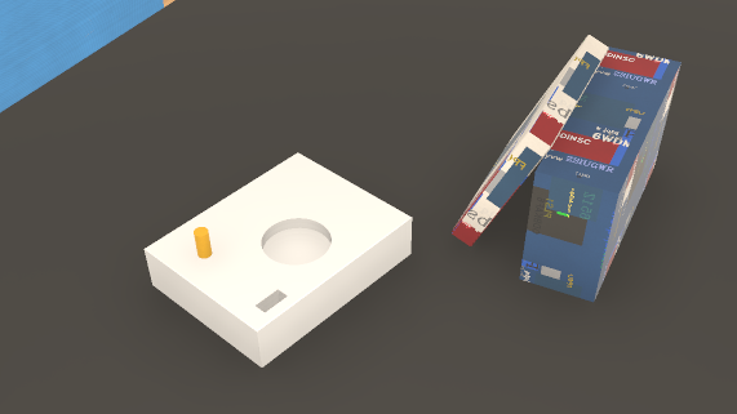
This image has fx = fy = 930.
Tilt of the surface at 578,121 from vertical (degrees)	90°
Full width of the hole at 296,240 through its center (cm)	3 centimeters
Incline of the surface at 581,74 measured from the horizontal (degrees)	24°
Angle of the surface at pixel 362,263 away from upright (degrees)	1°
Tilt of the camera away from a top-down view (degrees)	50°
